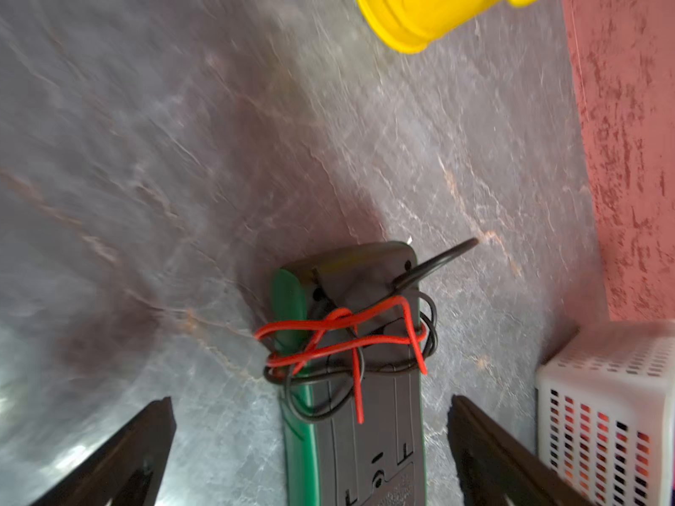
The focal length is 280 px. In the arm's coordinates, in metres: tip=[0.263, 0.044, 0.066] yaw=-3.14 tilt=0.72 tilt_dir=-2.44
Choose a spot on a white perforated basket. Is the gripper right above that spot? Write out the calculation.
White perforated basket: pixel (611, 383)
Going straight down, the gripper lands at: (280, 387)
Offset right in the picture ≈ 0.346 m
Offset up in the picture ≈ -0.078 m
Picture right, in the arm's axes = (cos(yaw), sin(yaw)) = (cos(-3.14), sin(-3.14)) = (-1.000, -0.002)
Picture up, in the arm's axes = (-sin(yaw), cos(yaw)) = (0.002, -1.000)
Move = offset right * picture right + offset up * picture up = 0.346 * (-1.000, -0.002) + (-0.078) * (0.002, -1.000) = (-0.346, 0.077) m
Goal = tip + move = (0.263, 0.044) + (-0.346, 0.077) = (-0.083, 0.121) m
Length of the move = sqrt((-0.346)^2 + 0.077^2) = 0.354 m
Lined up (within 0.02 m)? 0.354 >= 0.02, so no
